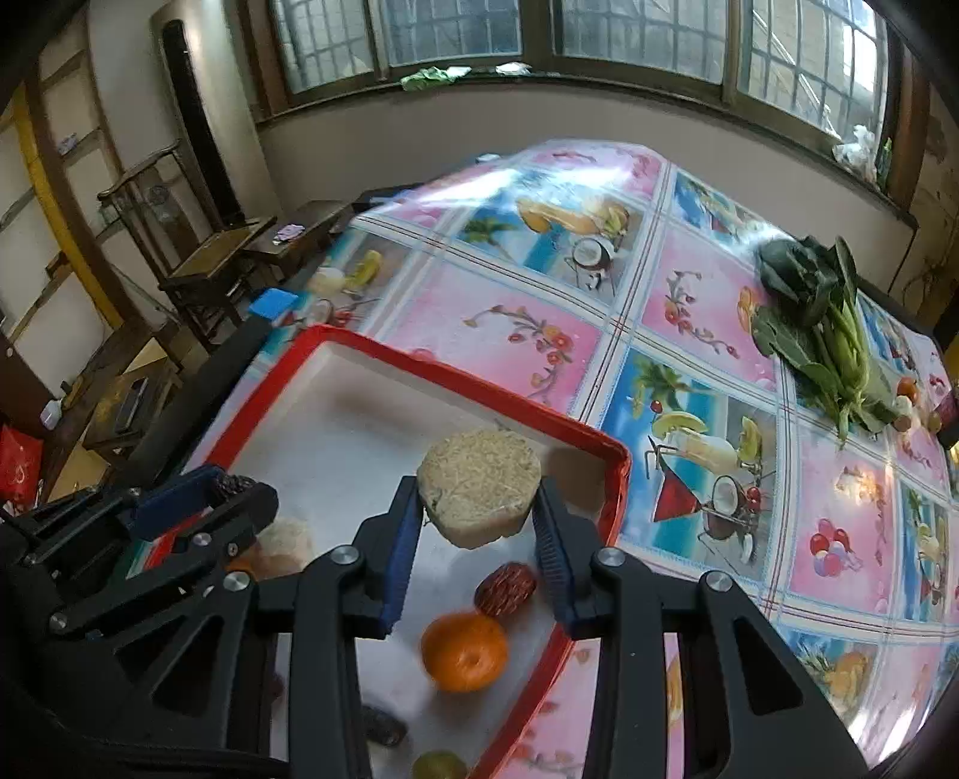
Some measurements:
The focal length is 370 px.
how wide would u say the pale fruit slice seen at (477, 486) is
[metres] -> about 0.036 m
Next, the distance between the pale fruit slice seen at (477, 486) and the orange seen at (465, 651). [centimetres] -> about 6.9 cm
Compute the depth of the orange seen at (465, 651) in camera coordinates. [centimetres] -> about 11.1 cm
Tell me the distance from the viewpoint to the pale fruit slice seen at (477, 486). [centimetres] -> about 10.1 cm
